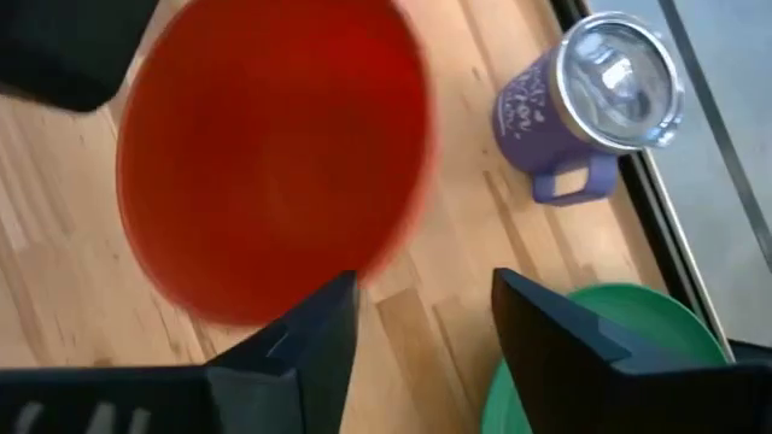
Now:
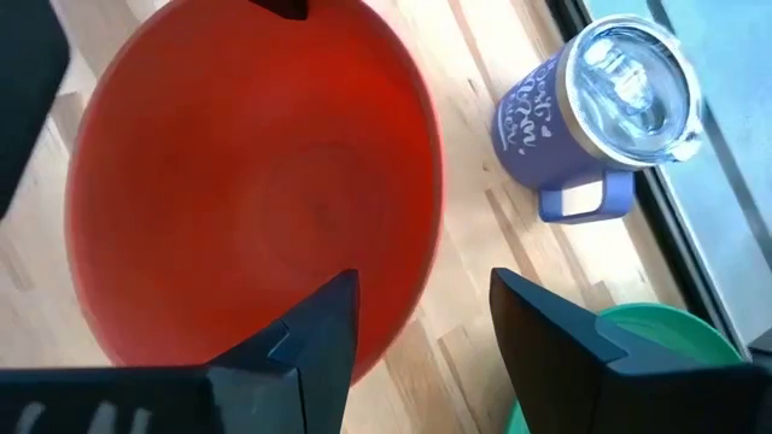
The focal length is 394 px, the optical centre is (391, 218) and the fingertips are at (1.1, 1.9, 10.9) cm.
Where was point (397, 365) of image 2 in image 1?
[392, 324]
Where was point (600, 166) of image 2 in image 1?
[586, 149]
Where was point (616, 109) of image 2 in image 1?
[604, 97]
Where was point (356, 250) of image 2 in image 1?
[361, 214]
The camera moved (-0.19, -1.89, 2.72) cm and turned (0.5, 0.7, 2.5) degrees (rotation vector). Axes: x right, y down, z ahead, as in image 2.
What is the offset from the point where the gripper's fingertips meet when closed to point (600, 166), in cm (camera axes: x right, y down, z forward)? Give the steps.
In image 1: (586, 149)
Lens distortion: small
Corrected for the turn = (586, 149) rotated by (-0.5, -0.7, -2.5) degrees = (577, 145)
Parallax in x = 577 - 600 = -23 px
Pixels from centre = 577 - 391 = 186 px
Depth = (focal length · move right - pixels from centre · move ahead) / parallax = (394 · (-0.19) - 186 · 2.72) / (-23) = (-74.86 - 505.92) / (-23) = -580.78 / (-23) = 25.3 cm
Right of the camera = (x - centre x) · depth / focal length = (600 - 391) · 25.3 / 394 = 13.4 cm
Down from the camera = (y - centre y) · depth / focal length = (166 - 218) · 25.3 / 394 = -3.3 cm
Offset = (right, down, depth) - fingertips = (13.4, -3.3, 25.3) - (1.1, 1.9, 10.9) = (12.3, -5.2, 14.4) cm
Between the fingers? no
